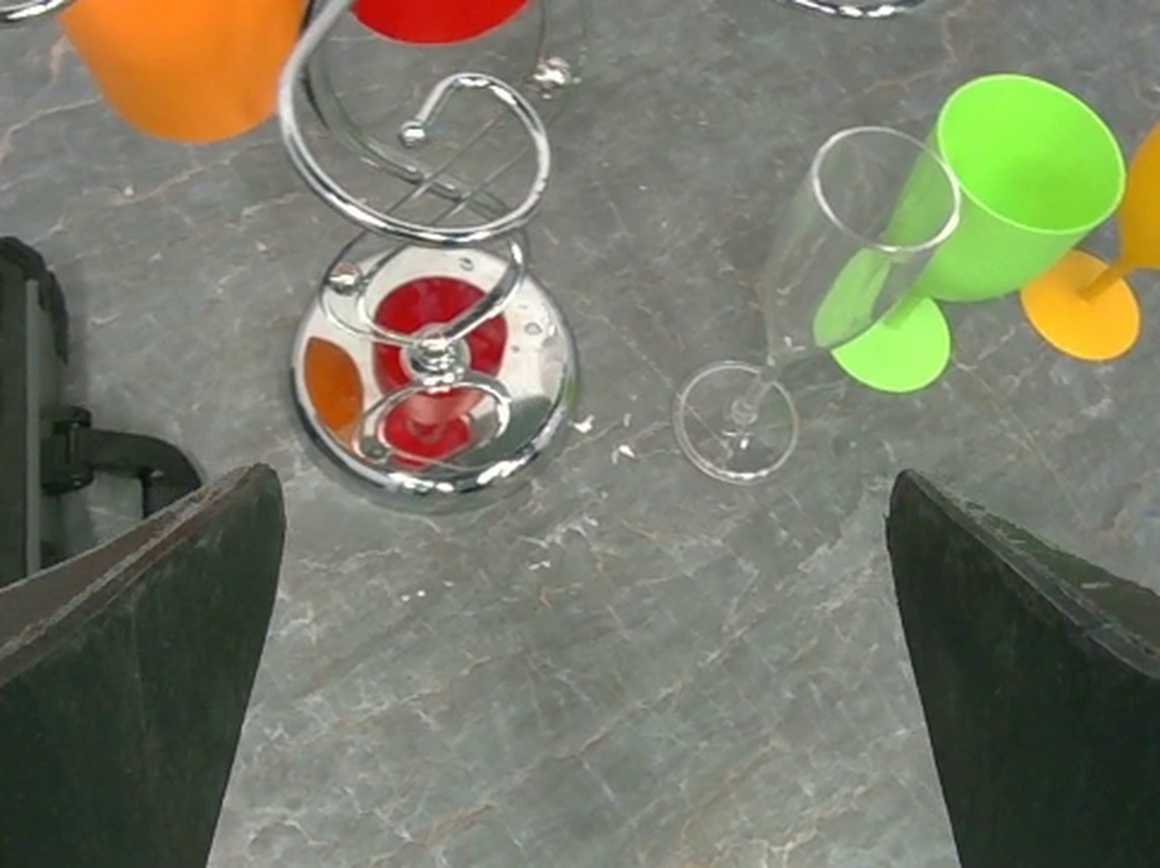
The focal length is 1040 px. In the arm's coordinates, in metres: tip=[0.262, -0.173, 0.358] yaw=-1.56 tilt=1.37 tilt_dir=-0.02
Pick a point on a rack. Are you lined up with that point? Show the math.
Rack: at (484, 393)
Going straight down, the gripper lands at: (490, 782)
Error right in the image: about -0.011 m
Error up in the image: about 0.178 m
Image right, in the arm's axes = (cos(yaw), sin(yaw)) = (cos(-1.56), sin(-1.56)) = (0.011, -1.000)
Image up, in the arm's axes = (-sin(yaw), cos(yaw)) = (1.000, 0.011)
Move = error right * image right + error up * image up = -0.011 * (0.011, -1.000) + 0.178 * (1.000, 0.011) = (0.178, 0.013) m
Target = tip + move = (0.262, -0.173) + (0.178, 0.013) = (0.440, -0.160) m
Distance to move = sqrt(0.178^2 + 0.013^2) = 0.178 m
Lined up (within 0.02 m)? 0.178 >= 0.02, so no
